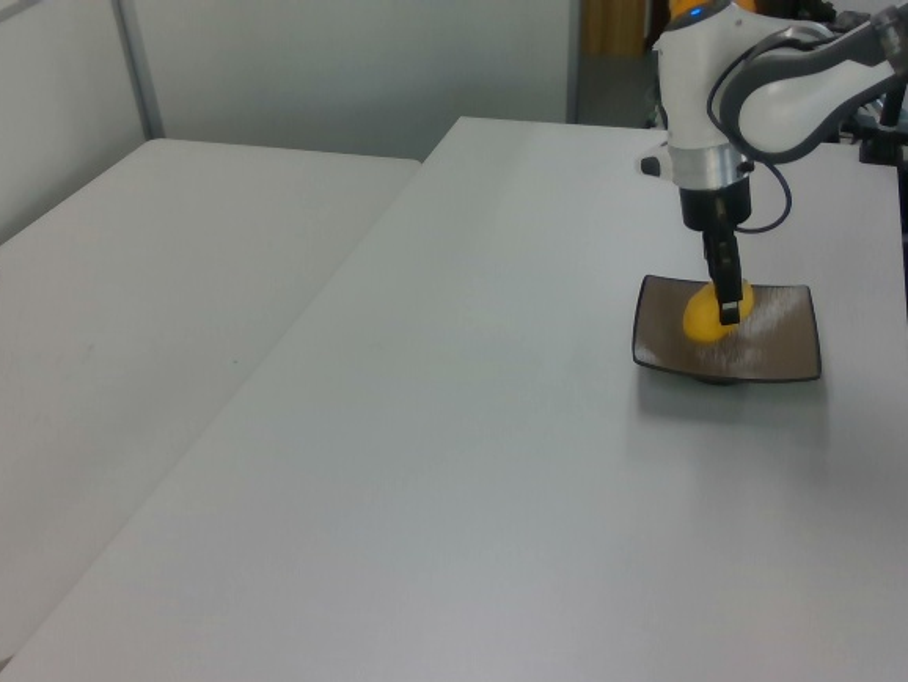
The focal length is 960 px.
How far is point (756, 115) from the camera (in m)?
0.890
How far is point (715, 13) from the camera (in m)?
0.958
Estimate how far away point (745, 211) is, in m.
1.069
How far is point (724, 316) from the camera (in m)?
1.134
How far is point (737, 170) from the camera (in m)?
1.031
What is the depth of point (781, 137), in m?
0.892
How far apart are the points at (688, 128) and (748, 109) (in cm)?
12.6
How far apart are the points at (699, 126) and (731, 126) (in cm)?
9.4
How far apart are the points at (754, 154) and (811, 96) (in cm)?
7.5
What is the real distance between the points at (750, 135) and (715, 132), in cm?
10.8
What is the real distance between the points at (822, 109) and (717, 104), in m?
0.136
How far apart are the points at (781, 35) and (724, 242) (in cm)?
22.9
